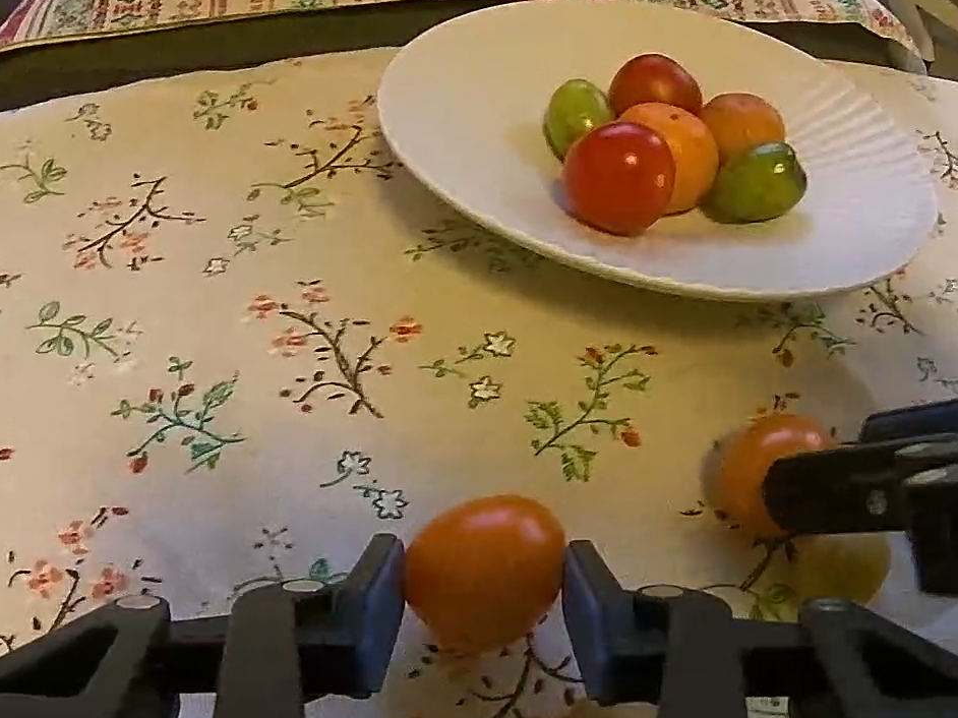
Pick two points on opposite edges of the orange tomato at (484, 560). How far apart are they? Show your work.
Real size ≈ 3.2 cm
Endpoints: (484, 497), (484, 650)
Apparent size = 650 - 497 = 153 px
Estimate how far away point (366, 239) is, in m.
0.263
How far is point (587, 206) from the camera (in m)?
0.239
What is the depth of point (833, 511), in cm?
14.4
